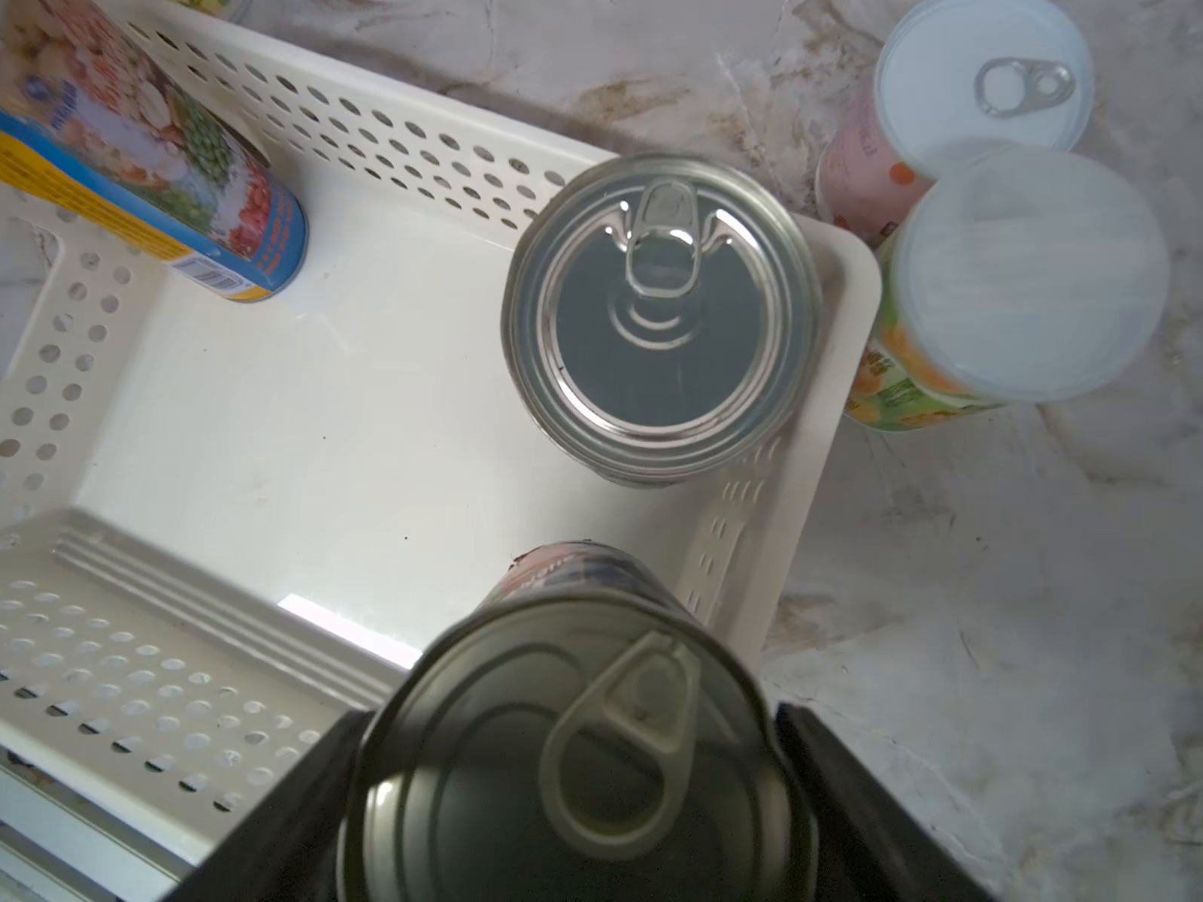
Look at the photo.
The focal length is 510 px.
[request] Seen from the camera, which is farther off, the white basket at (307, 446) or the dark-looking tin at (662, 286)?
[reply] the white basket
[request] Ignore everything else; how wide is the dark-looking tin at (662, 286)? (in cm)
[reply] 8.5cm
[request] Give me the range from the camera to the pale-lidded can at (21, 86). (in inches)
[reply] 5.7in
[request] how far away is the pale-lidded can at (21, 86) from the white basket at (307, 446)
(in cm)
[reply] 15.1cm
